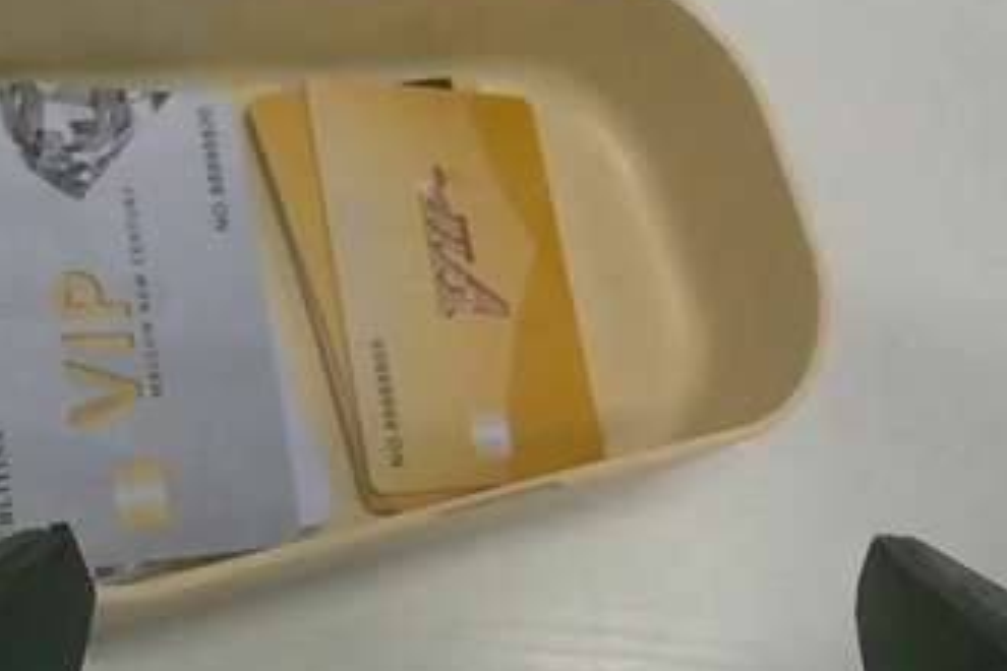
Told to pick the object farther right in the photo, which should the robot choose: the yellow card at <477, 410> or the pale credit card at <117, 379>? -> the yellow card
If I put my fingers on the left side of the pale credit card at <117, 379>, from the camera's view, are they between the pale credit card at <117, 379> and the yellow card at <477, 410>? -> no
